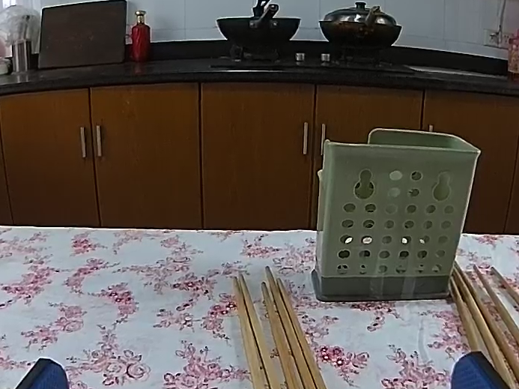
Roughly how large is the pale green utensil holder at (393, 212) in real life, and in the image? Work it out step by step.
Actual span: about 15.5 cm
Edge pixels: (388, 300), (402, 130)
Span in pixels = sqrt((402 - 388)^2 + (300 - 130)^2) = 171 px
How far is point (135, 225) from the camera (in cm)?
162.7
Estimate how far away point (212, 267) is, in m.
0.453
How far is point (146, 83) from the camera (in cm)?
143.4
